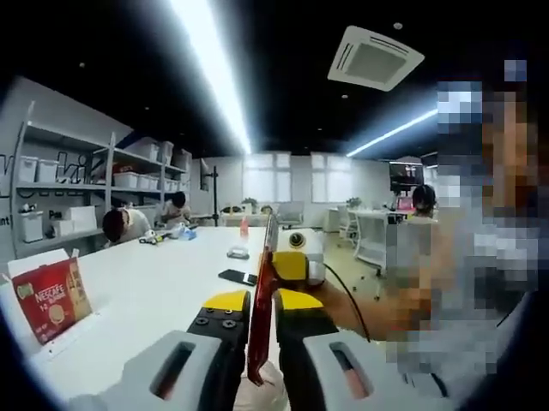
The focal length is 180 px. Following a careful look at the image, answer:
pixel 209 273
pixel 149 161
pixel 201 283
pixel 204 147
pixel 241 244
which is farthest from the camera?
pixel 204 147

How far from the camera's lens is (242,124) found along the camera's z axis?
11.351 feet

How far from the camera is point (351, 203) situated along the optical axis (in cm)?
434.6

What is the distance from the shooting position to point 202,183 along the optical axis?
1.986m

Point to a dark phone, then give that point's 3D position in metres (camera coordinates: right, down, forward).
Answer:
(238,276), at (-0.116, 0.272, 0.664)

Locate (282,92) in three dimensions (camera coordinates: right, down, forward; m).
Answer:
(0.227, -1.740, 2.373)

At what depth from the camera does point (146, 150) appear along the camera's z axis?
8.724 ft

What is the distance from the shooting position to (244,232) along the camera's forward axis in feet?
4.741

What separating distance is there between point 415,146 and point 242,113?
4.784 m

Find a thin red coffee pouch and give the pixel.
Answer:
[262,300]

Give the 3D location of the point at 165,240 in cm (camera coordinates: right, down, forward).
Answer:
(-77.8, 25.5, 120.0)

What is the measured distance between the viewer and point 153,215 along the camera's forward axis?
6.233ft

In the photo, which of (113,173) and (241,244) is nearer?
(241,244)

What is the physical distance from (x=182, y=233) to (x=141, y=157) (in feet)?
6.803

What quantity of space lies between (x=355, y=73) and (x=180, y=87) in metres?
2.312

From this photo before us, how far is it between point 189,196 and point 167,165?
1522 mm

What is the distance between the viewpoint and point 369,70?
1340 millimetres

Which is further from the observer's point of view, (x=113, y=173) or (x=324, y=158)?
(x=324, y=158)

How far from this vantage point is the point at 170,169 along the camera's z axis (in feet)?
11.438

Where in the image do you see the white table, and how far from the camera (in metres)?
(147, 290), 0.464 metres
